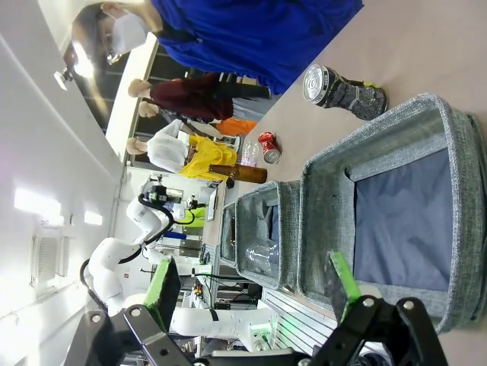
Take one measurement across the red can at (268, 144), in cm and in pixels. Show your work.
Real span ≈ 10.4 cm
Edge pixels: (264, 132), (274, 163)
Span in the image = √((274 − 264)² + (163 − 132)²) = 33 px
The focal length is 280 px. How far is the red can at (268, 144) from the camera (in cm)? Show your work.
Distance = focal length × real span ÷ span in the image = 280 × 10.4 ÷ 33 = 88.2 cm
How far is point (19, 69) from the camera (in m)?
1.55
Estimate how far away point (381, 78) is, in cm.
39.2
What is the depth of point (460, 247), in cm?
16.8
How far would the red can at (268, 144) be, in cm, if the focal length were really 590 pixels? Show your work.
Distance = focal length × real span ÷ span in the image = 590 × 10.4 ÷ 33 = 185.9 cm
